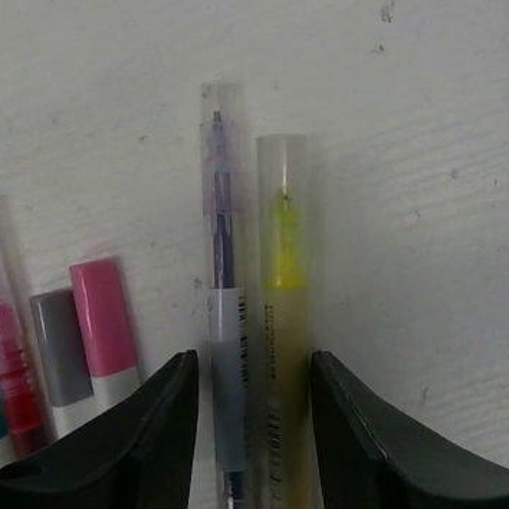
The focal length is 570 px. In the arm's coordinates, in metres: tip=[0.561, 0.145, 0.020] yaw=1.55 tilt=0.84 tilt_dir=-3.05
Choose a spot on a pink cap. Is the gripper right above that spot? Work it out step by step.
Pink cap: pixel (101, 314)
Spot straight below the gripper: (253, 342)
Offset right in the image ≈ -0.040 m
Offset up in the image ≈ 0.007 m
Image right, in the arm's axes = (cos(yaw), sin(yaw)) = (cos(1.55), sin(1.55)) = (0.021, 1.000)
Image up, in the arm's axes = (-sin(yaw), cos(yaw)) = (-1.000, 0.021)
Move = offset right · image right + offset up · image up = -0.040 · (0.021, 1.000) + 0.007 · (-1.000, 0.021) = (-0.008, -0.040) m
Target = tip + move = (0.561, 0.145) + (-0.008, -0.040) = (0.553, 0.105) m
Length of the move = √((-0.008)² + (-0.040)²) = 0.041 m
Lined up (within 0.02 m)? 0.041 ≥ 0.02, so no
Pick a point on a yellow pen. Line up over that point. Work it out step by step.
Yellow pen: pixel (283, 282)
Spot straight below the gripper: (253, 342)
Offset right in the image ≈ 0.009 m
Offset up in the image ≈ 0.016 m
Image right, in the arm's axes = (cos(yaw), sin(yaw)) = (cos(1.55), sin(1.55)) = (0.021, 1.000)
Image up, in the arm's axes = (-sin(yaw), cos(yaw)) = (-1.000, 0.021)
Move = offset right · image right + offset up · image up = 0.009 · (0.021, 1.000) + 0.016 · (-1.000, 0.021) = (-0.016, 0.009) m
Target = tip + move = (0.561, 0.145) + (-0.016, 0.009) = (0.545, 0.154) m
Length of the move = √((-0.016)² + 0.009²) = 0.018 m
Lined up before the move (within 0.02 m)? 0.018 < 0.02, so yes
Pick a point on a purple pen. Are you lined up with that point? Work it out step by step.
Purple pen: pixel (222, 282)
Spot straight below the gripper: (253, 342)
Offset right in the image ≈ -0.008 m
Offset up in the image ≈ 0.016 m
Image right, in the arm's axes = (cos(yaw), sin(yaw)) = (cos(1.55), sin(1.55)) = (0.021, 1.000)
Image up, in the arm's axes = (-sin(yaw), cos(yaw)) = (-1.000, 0.021)
Move = offset right · image right + offset up · image up = -0.008 · (0.021, 1.000) + 0.016 · (-1.000, 0.021) = (-0.016, -0.008) m
Target = tip + move = (0.561, 0.145) + (-0.016, -0.008) = (0.545, 0.137) m
Length of the move = √((-0.016)² + (-0.008)²) = 0.018 m
Lined up (within 0.02 m)? 0.018 < 0.02, so yes
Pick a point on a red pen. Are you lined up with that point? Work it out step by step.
Red pen: pixel (5, 338)
Spot straight below the gripper: (253, 342)
Offset right in the image ≈ -0.069 m
Offset up in the image ≈ 0.000 m
Image right, in the arm's axes = (cos(yaw), sin(yaw)) = (cos(1.55), sin(1.55)) = (0.021, 1.000)
Image up, in the arm's axes = (-sin(yaw), cos(yaw)) = (-1.000, 0.021)
Move = offset right · image right + offset up · image up = -0.069 · (0.021, 1.000) + 0.000 · (-1.000, 0.021) = (-0.001, -0.069) m
Target = tip + move = (0.561, 0.145) + (-0.001, -0.069) = (0.560, 0.076) m
Length of the move = √((-0.001)² + (-0.069)²) = 0.069 m
Lined up (within 0.02 m)? 0.069 ≥ 0.02, so no
